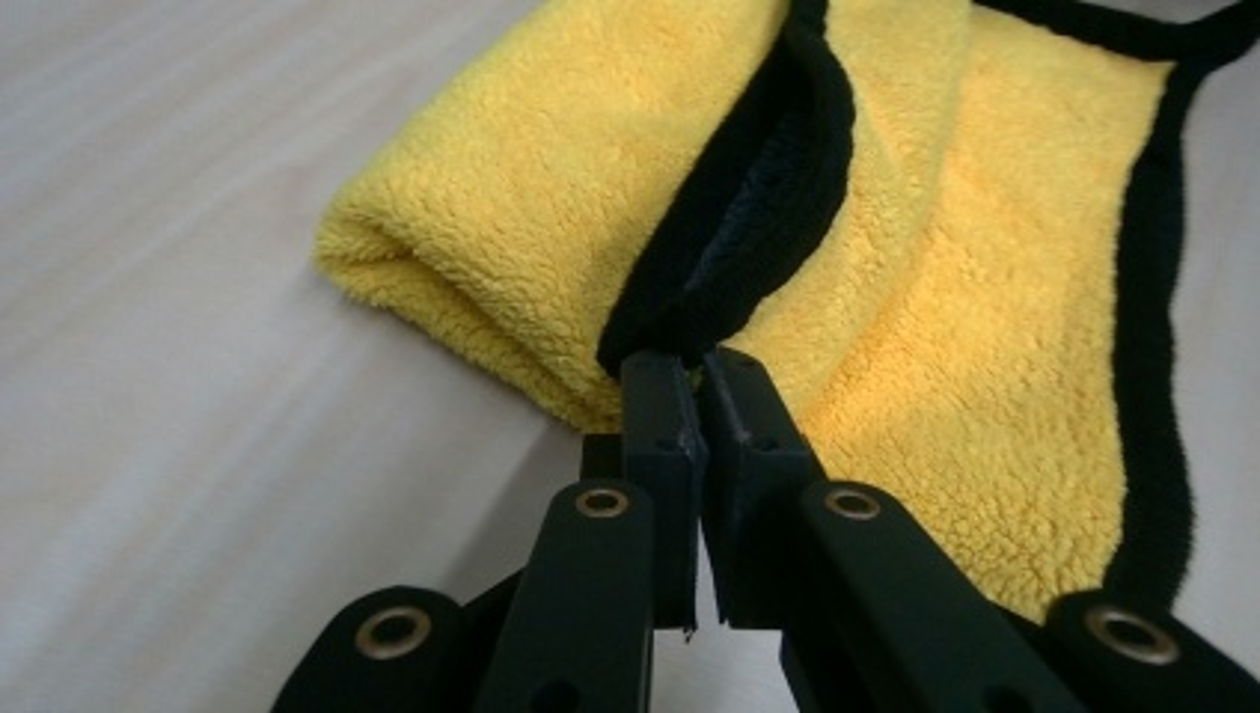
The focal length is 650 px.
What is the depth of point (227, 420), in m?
0.115
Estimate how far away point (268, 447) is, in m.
0.114
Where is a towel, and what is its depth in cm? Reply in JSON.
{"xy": [895, 251], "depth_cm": 12.5}
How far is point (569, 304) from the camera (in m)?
0.103
